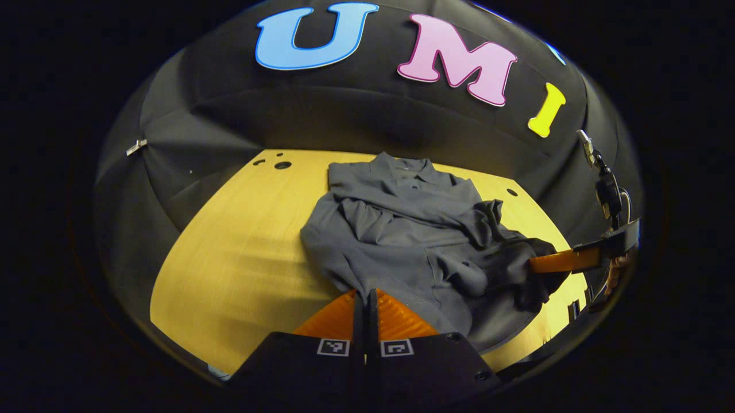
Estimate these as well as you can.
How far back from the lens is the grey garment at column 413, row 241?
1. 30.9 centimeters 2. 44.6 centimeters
1
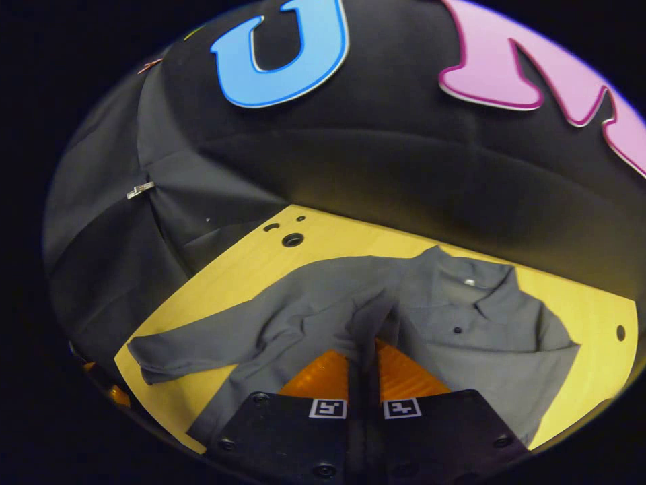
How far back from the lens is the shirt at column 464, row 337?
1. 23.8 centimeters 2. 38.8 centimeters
1
